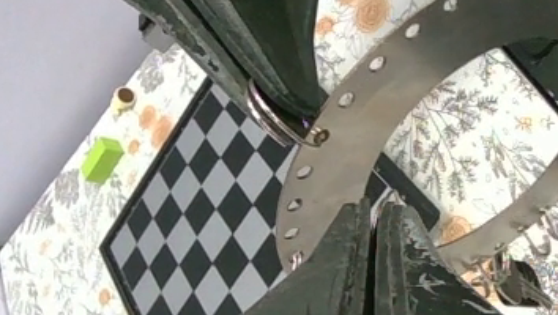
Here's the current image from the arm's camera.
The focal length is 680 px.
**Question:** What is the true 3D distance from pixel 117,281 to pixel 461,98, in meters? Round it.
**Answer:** 0.43 m

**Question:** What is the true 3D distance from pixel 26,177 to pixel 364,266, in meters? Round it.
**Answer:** 0.92 m

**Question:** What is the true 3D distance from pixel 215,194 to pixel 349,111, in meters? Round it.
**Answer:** 0.52 m

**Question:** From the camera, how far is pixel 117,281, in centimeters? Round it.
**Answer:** 76 cm

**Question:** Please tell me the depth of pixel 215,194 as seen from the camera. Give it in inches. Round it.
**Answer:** 26 in

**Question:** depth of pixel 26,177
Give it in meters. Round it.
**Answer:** 0.96 m

